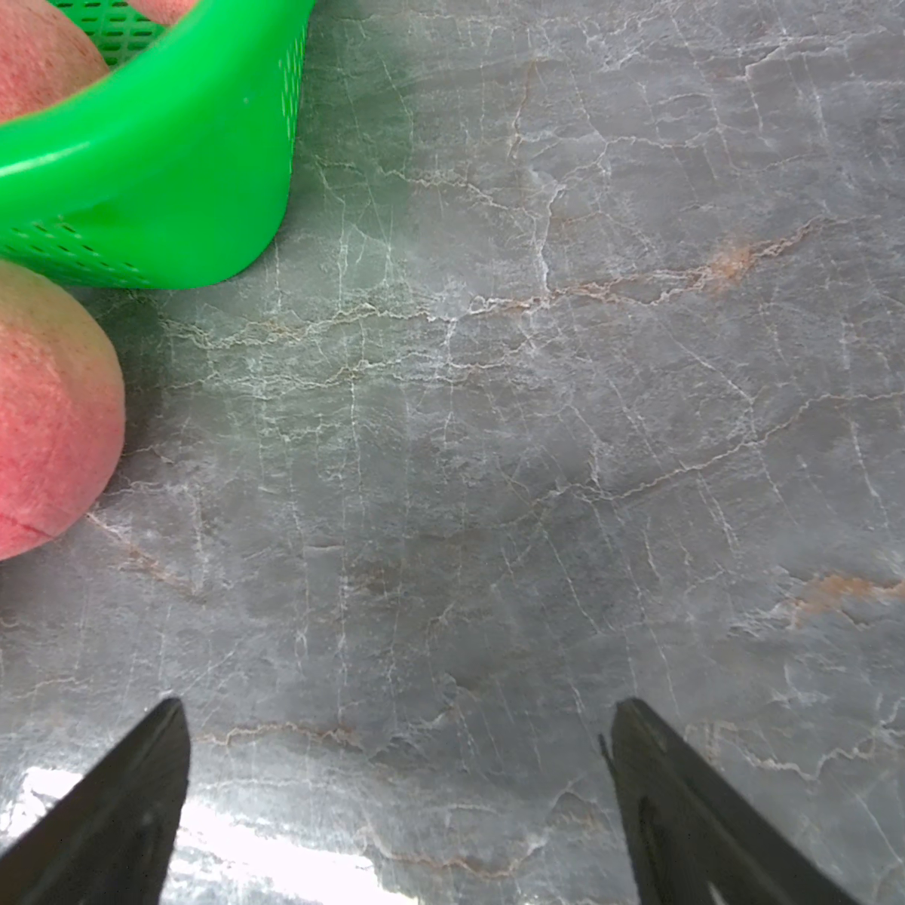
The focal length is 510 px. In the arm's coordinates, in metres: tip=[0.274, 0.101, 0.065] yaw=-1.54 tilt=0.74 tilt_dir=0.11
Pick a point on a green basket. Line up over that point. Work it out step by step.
Green basket: pixel (129, 186)
Spot straight below the gripper: (408, 683)
Offset right in the picture ~ -0.044 m
Offset up in the picture ~ 0.086 m
Picture right, in the arm's axes = (cos(yaw), sin(yaw)) = (cos(-1.54), sin(-1.54)) = (0.031, -1.000)
Picture up, in the arm's axes = (-sin(yaw), cos(yaw)) = (1.000, 0.031)
Move = offset right * picture right + offset up * picture up = -0.044 * (0.031, -1.000) + 0.086 * (1.000, 0.031) = (0.085, 0.047) m
Target = tip + move = (0.274, 0.101) + (0.085, 0.047) = (0.359, 0.148) m
Distance to move = sqrt(0.085**2 + 0.047**2) = 0.097 m
Lined up before moving (within 0.02 m)? 0.097 >= 0.02, so no
